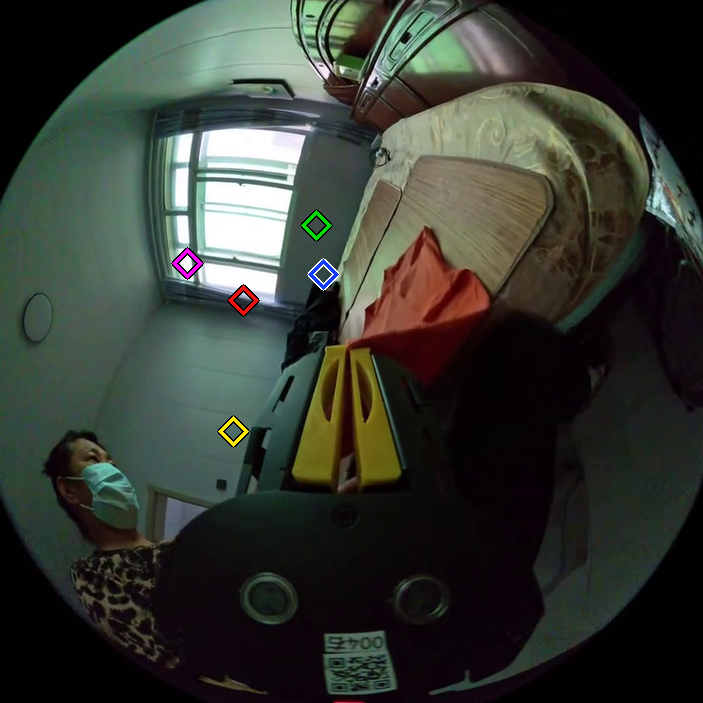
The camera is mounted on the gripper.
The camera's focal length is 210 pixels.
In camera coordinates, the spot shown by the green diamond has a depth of 2.72 m.
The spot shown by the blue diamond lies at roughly 3.38 m from the camera.
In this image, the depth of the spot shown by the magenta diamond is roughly 3.13 m.
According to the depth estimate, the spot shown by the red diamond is 3.63 m from the camera.
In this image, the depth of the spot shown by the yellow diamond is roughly 2.55 m.
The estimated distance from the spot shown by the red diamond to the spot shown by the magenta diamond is 1.40 m.
